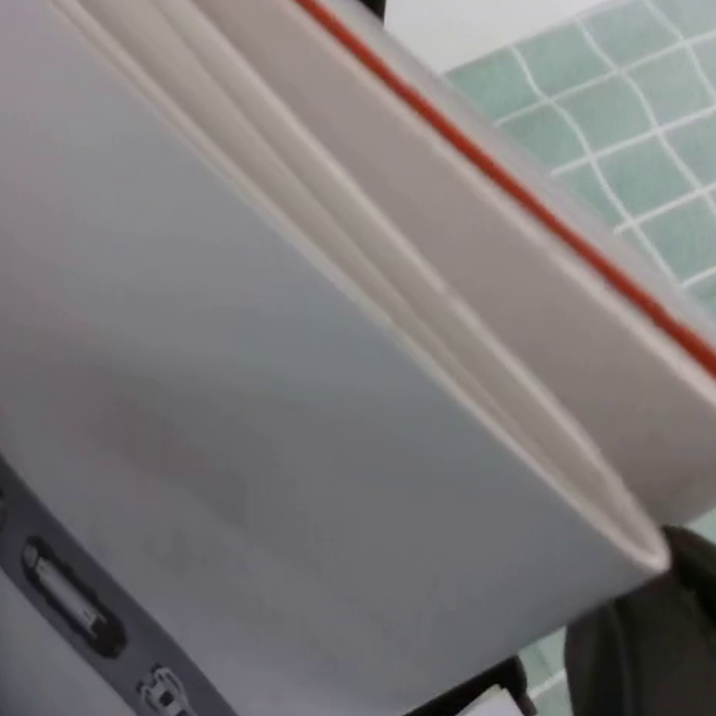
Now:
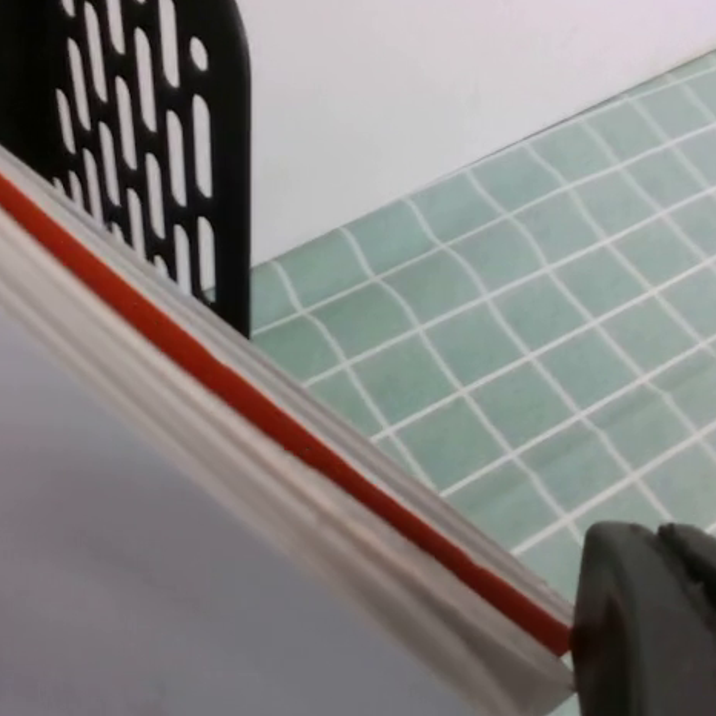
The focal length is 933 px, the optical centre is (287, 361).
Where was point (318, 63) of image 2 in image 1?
out of view
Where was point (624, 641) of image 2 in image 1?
on the gripper
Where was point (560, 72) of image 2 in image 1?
out of view
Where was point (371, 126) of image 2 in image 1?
out of view
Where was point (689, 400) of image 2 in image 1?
out of view
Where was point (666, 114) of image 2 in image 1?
out of view
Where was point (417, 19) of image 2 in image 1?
out of view
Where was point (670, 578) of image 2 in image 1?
on the gripper
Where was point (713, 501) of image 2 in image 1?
out of view
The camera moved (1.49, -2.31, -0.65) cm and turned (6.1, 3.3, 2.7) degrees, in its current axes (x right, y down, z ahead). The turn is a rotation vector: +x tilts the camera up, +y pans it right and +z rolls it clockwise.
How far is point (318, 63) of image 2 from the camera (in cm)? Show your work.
Match in image 1: out of view, so can't triangulate
Depth by eye: about 40.4 cm
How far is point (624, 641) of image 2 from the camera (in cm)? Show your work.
Match in image 1: it moves with the camera, so can't triangulate
Depth by eye: about 9.2 cm
